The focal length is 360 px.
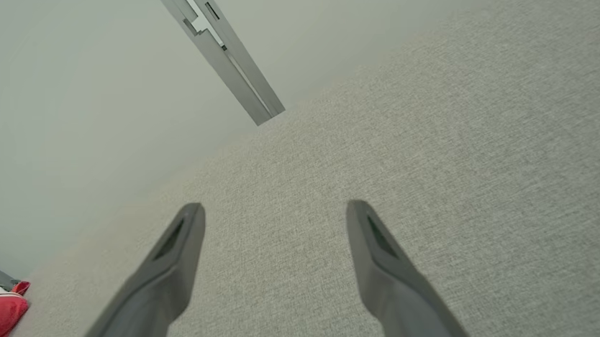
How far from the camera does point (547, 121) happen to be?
0.760 ft

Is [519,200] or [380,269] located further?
[519,200]

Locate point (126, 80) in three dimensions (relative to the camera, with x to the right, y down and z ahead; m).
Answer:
(-0.362, -0.185, 0.717)

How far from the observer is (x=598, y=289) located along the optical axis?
16.0 centimetres

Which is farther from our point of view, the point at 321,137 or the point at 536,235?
the point at 321,137

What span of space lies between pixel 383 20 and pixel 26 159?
2.848 feet

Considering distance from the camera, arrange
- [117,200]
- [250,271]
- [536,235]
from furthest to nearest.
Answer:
[117,200]
[250,271]
[536,235]

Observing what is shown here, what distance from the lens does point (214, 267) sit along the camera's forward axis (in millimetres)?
287

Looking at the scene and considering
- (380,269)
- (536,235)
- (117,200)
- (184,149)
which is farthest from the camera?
(117,200)

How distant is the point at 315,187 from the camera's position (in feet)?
0.968

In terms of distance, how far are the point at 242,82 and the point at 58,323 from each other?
544 mm

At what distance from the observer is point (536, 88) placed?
0.840ft

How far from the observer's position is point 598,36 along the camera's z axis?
26.4cm

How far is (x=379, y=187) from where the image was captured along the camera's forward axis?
0.260 m

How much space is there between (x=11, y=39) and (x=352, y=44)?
0.678m

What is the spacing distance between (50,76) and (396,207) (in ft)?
2.531

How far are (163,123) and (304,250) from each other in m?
0.634

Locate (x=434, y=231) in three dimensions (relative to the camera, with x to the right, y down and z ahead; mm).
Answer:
(78, 37, 214)

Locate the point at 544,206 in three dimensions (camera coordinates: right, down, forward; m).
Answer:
(0.126, 0.020, 0.195)

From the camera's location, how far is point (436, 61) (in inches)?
13.69

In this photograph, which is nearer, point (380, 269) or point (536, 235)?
point (380, 269)

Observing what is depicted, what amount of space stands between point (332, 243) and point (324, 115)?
0.582 feet

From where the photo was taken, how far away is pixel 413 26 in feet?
2.329
